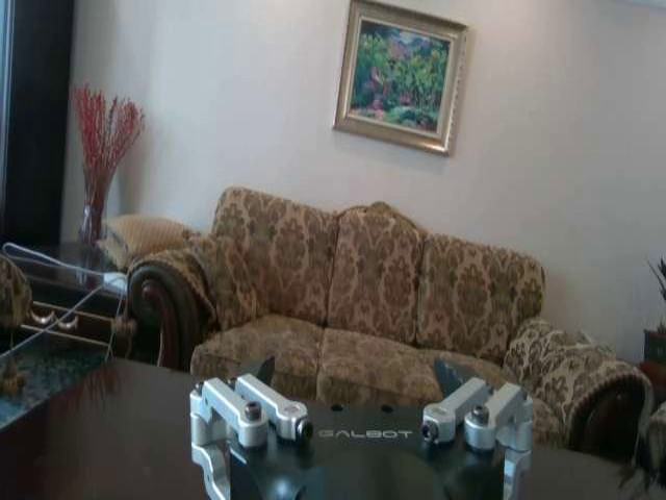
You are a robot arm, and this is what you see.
Operator: Tell which is farther away: the point at [637, 97] or the point at [43, 358].
Robot: point at [637, 97]
Operator: Tell which is farther away: the point at [163, 227] or the point at [277, 116].
Robot: point at [277, 116]
Operator: Does the point at [410, 104] sit beyond the 4m mark from the camera?
Robot: No
